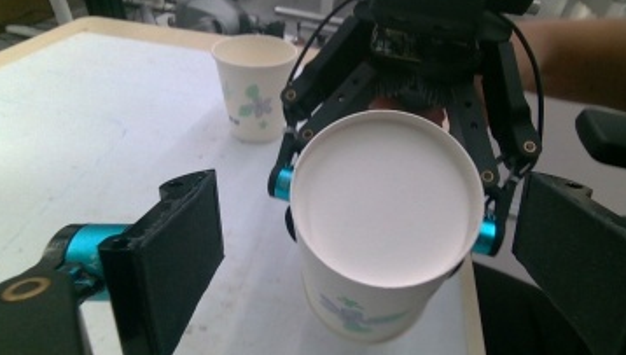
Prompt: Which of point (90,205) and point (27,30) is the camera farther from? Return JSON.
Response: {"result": "point (27,30)"}

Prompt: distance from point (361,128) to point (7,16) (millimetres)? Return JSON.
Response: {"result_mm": 2702}

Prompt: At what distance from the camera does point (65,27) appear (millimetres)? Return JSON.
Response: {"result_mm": 606}

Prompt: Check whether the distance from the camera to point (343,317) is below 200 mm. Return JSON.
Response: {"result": true}

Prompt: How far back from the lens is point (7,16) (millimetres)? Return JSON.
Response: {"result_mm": 2110}

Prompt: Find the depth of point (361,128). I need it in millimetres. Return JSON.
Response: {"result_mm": 115}

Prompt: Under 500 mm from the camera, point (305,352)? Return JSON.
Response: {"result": true}

